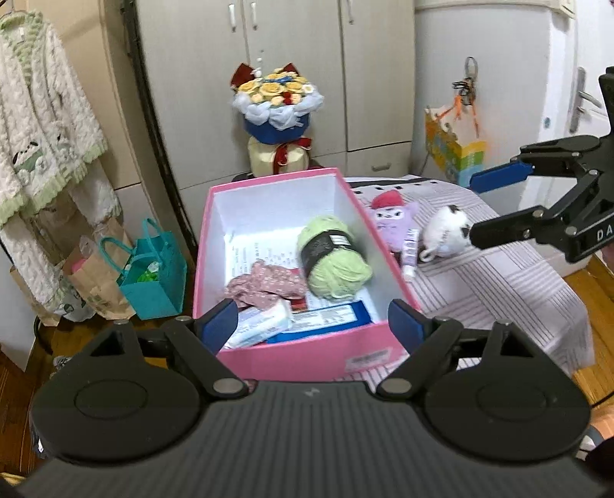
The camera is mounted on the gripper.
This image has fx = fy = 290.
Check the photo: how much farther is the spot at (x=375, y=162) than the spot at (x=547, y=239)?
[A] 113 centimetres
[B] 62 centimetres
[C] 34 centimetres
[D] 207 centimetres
A

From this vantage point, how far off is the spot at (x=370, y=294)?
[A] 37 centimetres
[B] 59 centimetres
A

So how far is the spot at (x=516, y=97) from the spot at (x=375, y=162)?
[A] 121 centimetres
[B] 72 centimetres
B

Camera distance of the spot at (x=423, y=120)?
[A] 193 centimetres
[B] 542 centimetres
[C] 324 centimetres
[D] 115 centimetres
D

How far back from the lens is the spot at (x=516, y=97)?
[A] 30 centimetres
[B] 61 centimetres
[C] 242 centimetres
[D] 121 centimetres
B

